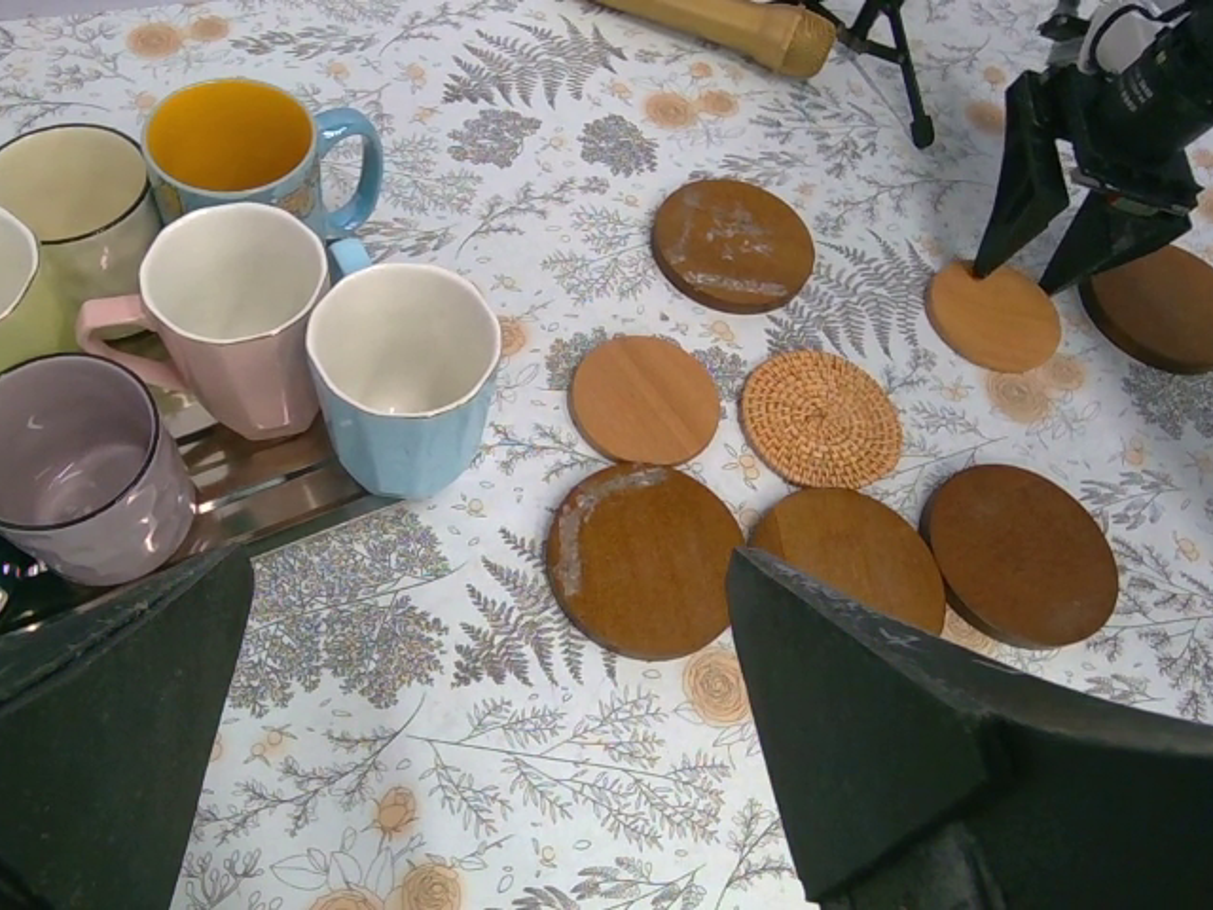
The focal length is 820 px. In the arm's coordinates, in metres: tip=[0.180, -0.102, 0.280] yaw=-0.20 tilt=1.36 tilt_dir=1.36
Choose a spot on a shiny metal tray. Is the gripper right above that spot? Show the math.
Shiny metal tray: pixel (279, 491)
Spot straight below the gripper: (445, 765)
Error right in the picture ≈ -0.094 m
Error up in the picture ≈ 0.138 m
Picture right, in the arm's axes = (cos(yaw), sin(yaw)) = (cos(-0.20), sin(-0.20)) = (0.980, -0.199)
Picture up, in the arm's axes = (-sin(yaw), cos(yaw)) = (0.199, 0.980)
Move = error right × picture right + error up × picture up = -0.094 × (0.980, -0.199) + 0.138 × (0.199, 0.980) = (-0.065, 0.154) m
Goal = tip + move = (0.180, -0.102) + (-0.065, 0.154) = (0.115, 0.052) m
Distance to move = √((-0.065)² + 0.154²) = 0.167 m
Lined up (within 0.02 m)? 0.167 ≥ 0.02, so no
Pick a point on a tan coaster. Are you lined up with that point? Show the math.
Tan coaster: pixel (821, 425)
Spot straight below the gripper: (445, 765)
Error right in the picture ≈ 0.220 m
Error up in the picture ≈ 0.196 m
Picture right, in the arm's axes = (cos(yaw), sin(yaw)) = (cos(-0.20), sin(-0.20)) = (0.980, -0.199)
Picture up, in the arm's axes = (-sin(yaw), cos(yaw)) = (0.199, 0.980)
Move = error right × picture right + error up × picture up = 0.220 × (0.980, -0.199) + 0.196 × (0.199, 0.980) = (0.255, 0.148) m
Goal = tip + move = (0.180, -0.102) + (0.255, 0.148) = (0.435, 0.046) m
Distance to move = √(0.255² + 0.148²) = 0.295 m
Lined up (within 0.02 m)? 0.295 ≥ 0.02, so no
